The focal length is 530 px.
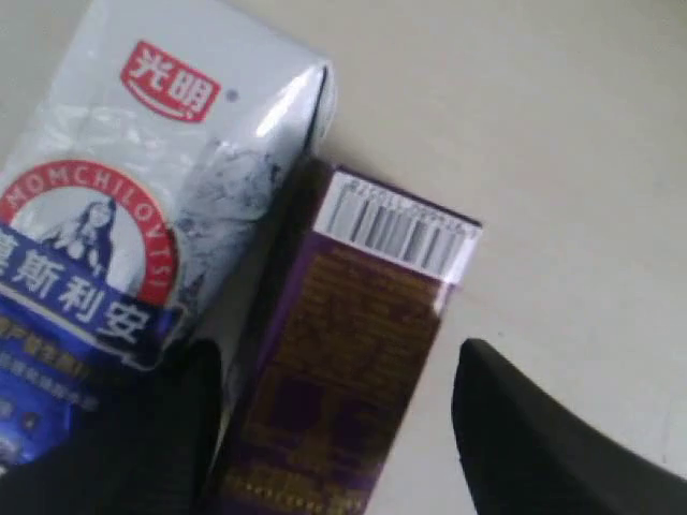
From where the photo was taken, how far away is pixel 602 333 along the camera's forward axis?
0.154 meters

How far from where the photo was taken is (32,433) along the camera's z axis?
4.01 inches

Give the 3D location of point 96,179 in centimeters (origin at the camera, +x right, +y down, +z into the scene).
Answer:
(-4.5, -1.0, 9.8)

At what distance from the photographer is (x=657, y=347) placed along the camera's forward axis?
0.510ft

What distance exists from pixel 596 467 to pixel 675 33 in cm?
12.6

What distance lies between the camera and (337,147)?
144mm

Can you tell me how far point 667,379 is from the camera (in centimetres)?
15.7

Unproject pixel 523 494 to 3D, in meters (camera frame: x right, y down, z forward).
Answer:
(0.029, 0.041, 0.085)

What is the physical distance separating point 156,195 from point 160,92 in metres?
0.019

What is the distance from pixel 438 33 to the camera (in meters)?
0.142

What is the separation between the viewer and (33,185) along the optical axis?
9.9 centimetres

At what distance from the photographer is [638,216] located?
150 mm

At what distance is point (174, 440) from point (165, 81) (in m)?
0.065

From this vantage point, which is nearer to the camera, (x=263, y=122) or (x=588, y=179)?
(x=263, y=122)

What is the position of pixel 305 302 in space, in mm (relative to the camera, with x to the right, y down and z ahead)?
(-6, 12, 92)

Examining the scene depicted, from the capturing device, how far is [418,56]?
0.466 feet

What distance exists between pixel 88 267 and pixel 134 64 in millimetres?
38

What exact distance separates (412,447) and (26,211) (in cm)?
11.8

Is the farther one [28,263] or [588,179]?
[588,179]
